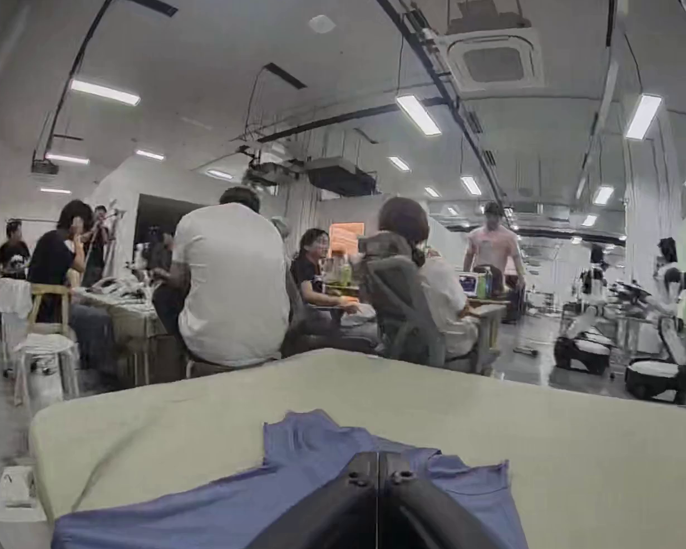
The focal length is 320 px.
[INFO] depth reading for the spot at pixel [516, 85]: 2.94 m
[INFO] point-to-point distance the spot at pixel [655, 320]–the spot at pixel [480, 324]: 2.45 m
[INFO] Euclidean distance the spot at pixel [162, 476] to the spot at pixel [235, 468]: 0.12 m
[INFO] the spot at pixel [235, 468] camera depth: 0.42 m
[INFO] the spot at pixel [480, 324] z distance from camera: 1.39 m
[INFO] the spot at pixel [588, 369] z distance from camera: 2.81 m
